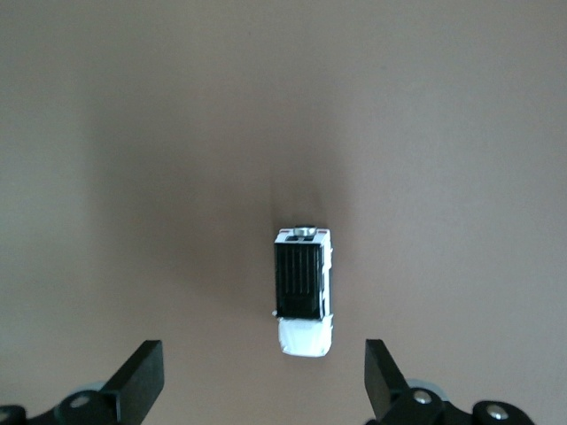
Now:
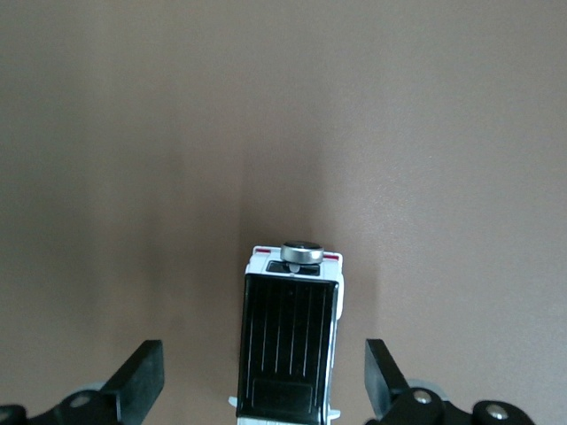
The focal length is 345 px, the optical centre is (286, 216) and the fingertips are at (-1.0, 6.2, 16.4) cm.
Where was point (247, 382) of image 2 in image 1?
[280, 298]
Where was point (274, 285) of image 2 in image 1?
[288, 247]
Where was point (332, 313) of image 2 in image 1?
[321, 261]
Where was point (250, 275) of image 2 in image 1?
[276, 244]
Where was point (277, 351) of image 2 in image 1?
[293, 283]
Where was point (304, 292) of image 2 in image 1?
[304, 250]
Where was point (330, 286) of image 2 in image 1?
[317, 246]
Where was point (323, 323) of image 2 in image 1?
[316, 266]
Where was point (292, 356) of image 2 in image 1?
[301, 284]
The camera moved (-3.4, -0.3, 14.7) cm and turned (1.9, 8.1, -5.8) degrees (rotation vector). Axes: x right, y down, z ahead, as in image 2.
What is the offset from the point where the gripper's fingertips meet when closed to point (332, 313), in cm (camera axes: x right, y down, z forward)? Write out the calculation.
In image 1: (321, 261)
Lens distortion: small
With the camera's turn undone = (321, 261) rotated by (-1.9, -8.1, 5.8) degrees = (267, 273)
Parallax in x = 267 − 332 = -65 px
Pixels from centre = 267 − 286 = -19 px
Depth = (focal length × move right − pixels from centre × move ahead) ÷ parallax = (345 × (-3.4) − (-19) × 14.7) ÷ (-65) = (-1173 − (-279.3)) ÷ (-65) = -893.7 ÷ (-65) = 13.7 cm
Right of the camera = (x − centre x) × depth ÷ focal length = (332 − 286) × 13.7 ÷ 345 = 1.8 cm
Down from the camera = (y − centre y) × depth ÷ focal length = (313 − 216) × 13.7 ÷ 345 = 3.9 cm
From the fingertips = (right, down, depth) − fingertips = (1.8, 3.9, 13.7) − (-1.0, 6.2, 16.4) = (2.8, -2.3, -2.7) cm
Between the fingers? no
